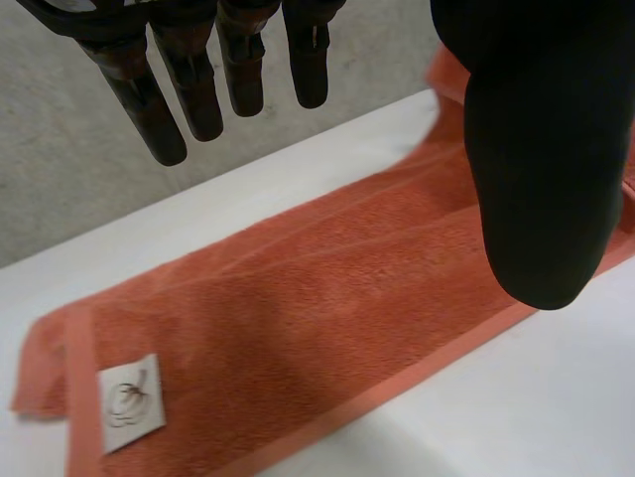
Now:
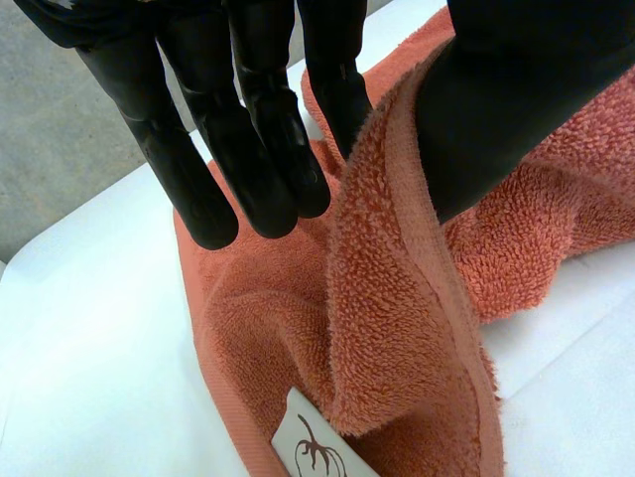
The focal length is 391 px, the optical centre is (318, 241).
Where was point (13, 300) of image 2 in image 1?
out of view
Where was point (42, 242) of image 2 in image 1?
out of view
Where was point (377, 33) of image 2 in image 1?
[217, 192]
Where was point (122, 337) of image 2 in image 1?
out of view
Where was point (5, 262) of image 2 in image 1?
out of view
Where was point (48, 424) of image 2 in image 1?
out of view
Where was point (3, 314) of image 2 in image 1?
out of view
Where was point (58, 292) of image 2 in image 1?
out of view
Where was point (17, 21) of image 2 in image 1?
out of view
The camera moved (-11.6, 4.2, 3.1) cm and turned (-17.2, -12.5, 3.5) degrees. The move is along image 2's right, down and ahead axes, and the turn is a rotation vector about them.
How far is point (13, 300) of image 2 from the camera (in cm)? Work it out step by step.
In image 1: out of view, so can't triangulate
Estimated depth: about 42.1 cm
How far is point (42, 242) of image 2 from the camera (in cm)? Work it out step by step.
In image 1: out of view, so can't triangulate
Estimated depth: about 51.1 cm
